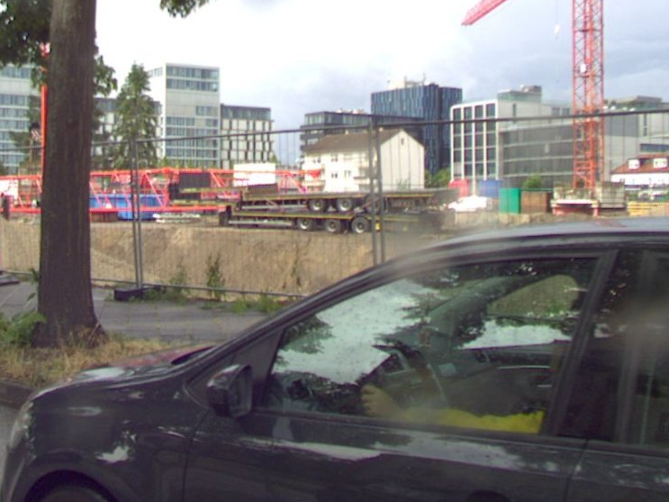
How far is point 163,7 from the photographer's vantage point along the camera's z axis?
9.53m

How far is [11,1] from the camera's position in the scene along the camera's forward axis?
880cm

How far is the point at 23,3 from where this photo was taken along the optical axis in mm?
8530

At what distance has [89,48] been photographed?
23.0 feet

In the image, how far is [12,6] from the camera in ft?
29.6

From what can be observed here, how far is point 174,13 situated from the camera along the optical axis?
29.4 ft

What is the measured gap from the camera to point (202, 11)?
29.7 ft

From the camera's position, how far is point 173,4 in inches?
374
